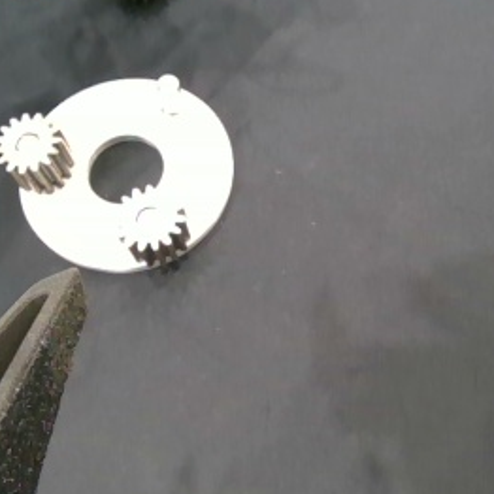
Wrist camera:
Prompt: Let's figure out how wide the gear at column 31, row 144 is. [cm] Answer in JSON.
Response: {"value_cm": 4.8}

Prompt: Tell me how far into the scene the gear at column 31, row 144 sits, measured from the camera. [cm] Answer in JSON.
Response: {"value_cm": 37.8}

